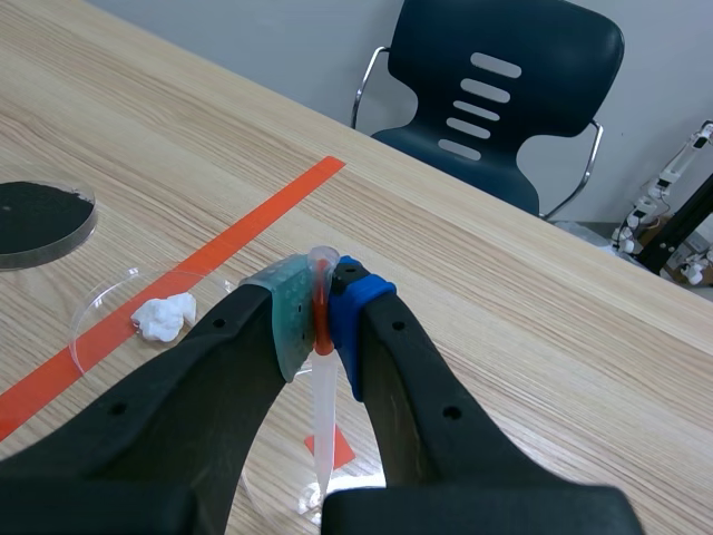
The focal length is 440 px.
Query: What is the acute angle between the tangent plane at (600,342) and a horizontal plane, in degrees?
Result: 0
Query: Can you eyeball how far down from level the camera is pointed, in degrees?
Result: 45
